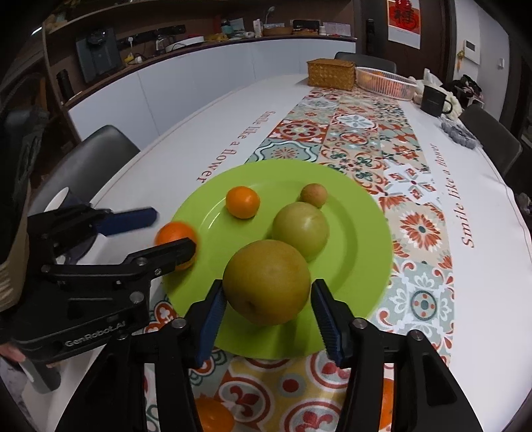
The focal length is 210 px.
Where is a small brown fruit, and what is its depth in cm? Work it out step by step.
Pixel: (313, 194)
Edges: (301, 189), (327, 199)
Size in pixels = sqrt((327 - 301)**2 + (199 - 189)**2) = 28 px
Actual size ~ 2.7 cm
Distance = focal length * actual size / size in pixels = 210 * 2.7 / 28 = 20.2 cm
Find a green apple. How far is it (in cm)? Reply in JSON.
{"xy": [301, 230], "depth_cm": 15.3}
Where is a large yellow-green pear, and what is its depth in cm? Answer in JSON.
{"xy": [266, 282], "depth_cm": 8.7}
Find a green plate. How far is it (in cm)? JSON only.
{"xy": [362, 212], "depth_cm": 18.8}
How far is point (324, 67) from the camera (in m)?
0.50
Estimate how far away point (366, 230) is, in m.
0.18
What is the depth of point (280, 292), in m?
0.09
